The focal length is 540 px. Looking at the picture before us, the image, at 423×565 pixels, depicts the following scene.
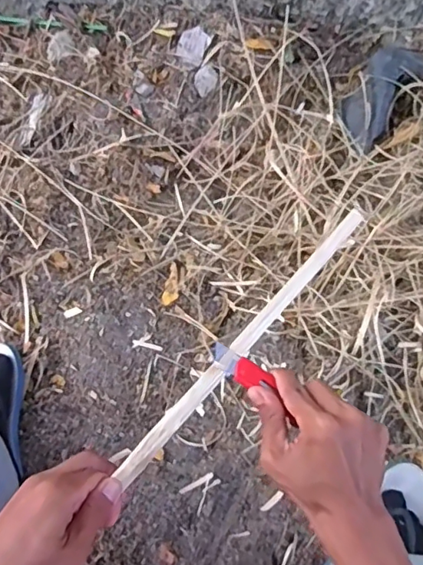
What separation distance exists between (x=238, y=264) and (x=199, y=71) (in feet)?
1.179

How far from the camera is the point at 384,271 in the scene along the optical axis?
2.861 ft

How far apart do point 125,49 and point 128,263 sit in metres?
0.414

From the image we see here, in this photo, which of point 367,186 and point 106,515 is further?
point 367,186

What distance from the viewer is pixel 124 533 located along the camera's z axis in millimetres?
744

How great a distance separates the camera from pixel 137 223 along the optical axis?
0.941 meters

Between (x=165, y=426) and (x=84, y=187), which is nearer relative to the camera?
(x=165, y=426)

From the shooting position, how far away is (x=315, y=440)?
40.3 centimetres

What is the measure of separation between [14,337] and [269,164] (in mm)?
521

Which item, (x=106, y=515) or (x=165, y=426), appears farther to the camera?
(x=165, y=426)

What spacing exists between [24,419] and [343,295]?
0.537 meters

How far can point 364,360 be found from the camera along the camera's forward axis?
0.824 m

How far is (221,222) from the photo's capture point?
94.2 cm

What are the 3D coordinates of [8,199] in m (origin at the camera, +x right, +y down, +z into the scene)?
(-0.356, -0.145, 0.941)

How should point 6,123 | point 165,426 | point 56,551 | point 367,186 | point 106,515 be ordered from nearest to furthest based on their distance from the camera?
point 56,551
point 106,515
point 165,426
point 367,186
point 6,123

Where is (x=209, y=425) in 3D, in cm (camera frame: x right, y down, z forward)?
(-0.2, 21.8, 81.3)

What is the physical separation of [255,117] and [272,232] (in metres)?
0.212

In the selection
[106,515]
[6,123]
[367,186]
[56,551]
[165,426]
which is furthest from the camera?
[6,123]

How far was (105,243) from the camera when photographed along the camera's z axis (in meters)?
0.926

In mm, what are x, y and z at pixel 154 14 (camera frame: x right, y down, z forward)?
(-106, -497, 1021)

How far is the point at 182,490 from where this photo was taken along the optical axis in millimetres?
774

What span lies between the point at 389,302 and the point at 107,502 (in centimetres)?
59.7

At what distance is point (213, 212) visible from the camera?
0.947 m
